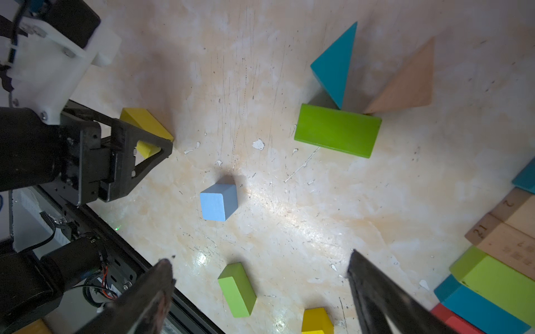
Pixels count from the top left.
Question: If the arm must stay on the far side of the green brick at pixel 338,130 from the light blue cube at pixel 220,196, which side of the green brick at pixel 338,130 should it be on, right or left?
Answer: Right

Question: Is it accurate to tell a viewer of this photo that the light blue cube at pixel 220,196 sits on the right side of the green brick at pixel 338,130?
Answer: No

